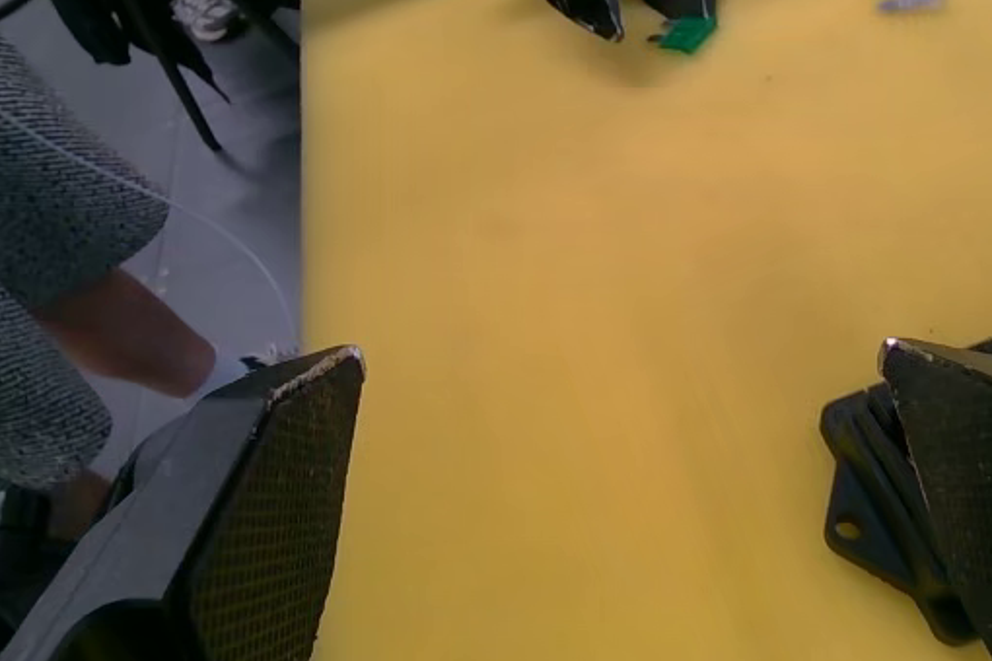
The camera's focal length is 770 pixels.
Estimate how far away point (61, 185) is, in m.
0.54
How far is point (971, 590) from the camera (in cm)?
8.4
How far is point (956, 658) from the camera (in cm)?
13.9
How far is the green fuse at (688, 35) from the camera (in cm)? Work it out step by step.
Real span: about 1.8 cm
Edges: (654, 35), (708, 35)
Apparent span = 708 - 654 = 54 px
Depth = focal length * real span / apparent span = 770 * 1.8 / 54 = 25.7 cm
